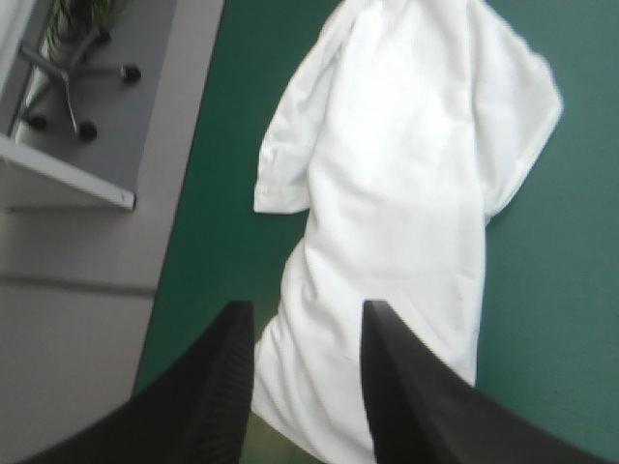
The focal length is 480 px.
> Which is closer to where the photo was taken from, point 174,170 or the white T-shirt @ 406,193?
white T-shirt @ 406,193
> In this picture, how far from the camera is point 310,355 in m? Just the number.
0.36
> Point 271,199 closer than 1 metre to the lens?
yes
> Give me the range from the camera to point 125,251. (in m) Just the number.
1.34
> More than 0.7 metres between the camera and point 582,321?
no
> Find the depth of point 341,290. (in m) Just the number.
0.37
